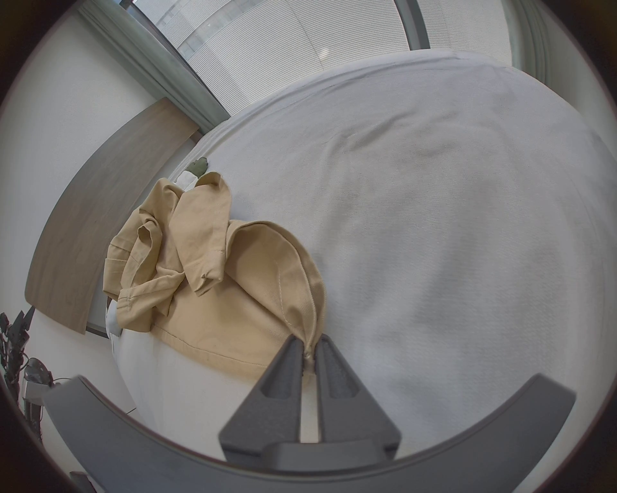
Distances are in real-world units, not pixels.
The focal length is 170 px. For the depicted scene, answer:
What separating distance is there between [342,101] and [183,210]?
31.9 cm

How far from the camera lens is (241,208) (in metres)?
0.20

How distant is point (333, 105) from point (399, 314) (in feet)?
1.15

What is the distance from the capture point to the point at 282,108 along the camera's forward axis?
380 mm

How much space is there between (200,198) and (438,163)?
0.21m

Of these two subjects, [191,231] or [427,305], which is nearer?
[427,305]

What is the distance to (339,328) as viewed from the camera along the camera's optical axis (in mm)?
91

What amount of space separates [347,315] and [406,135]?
178mm

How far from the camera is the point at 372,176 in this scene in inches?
5.15

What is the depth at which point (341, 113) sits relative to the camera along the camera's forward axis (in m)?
0.22

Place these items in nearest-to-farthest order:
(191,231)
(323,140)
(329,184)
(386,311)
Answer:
(386,311)
(191,231)
(329,184)
(323,140)

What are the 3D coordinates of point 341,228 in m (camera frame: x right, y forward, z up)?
(0.025, 0.122, 0.014)

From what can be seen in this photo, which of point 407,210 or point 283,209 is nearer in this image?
point 407,210

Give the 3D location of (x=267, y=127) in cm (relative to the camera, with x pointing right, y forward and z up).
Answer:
(-9.3, 33.2, 28.0)

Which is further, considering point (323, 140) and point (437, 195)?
point (323, 140)

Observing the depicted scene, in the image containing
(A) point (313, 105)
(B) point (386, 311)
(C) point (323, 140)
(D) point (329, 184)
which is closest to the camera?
(B) point (386, 311)

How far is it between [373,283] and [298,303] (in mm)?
47

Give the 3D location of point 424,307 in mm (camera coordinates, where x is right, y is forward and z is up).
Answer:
(63, 75, -32)

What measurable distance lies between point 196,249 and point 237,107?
1404mm

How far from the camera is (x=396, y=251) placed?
0.10m

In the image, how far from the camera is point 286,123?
0.29 metres

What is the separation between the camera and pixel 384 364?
7.1 cm

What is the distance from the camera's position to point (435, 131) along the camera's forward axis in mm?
120
